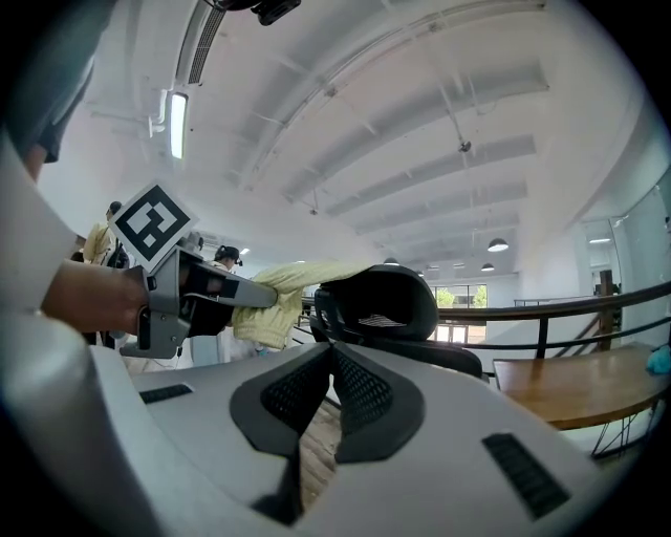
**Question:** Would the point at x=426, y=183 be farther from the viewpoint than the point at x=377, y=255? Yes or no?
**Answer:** No.

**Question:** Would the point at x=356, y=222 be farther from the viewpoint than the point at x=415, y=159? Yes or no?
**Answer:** Yes.

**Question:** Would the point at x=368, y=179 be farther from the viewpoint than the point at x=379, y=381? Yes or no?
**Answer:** Yes.

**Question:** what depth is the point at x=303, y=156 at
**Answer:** 259 centimeters.

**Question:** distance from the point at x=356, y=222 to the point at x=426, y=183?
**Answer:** 228 centimeters.

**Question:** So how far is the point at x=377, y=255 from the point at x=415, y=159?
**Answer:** 356 centimeters.

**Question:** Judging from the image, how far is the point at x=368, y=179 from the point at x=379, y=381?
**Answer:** 369 centimeters.

